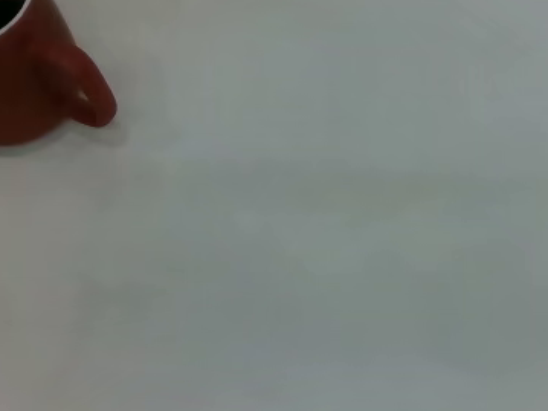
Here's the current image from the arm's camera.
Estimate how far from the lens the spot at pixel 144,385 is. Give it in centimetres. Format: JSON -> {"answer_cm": 50}
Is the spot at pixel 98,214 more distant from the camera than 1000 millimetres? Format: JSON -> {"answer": false}
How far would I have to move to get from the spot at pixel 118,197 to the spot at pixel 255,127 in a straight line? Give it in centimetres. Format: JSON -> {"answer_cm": 10}
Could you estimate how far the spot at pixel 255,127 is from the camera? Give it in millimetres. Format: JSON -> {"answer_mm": 588}
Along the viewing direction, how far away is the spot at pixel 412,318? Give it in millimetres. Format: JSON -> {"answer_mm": 513}
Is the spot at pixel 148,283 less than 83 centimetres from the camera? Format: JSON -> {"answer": true}
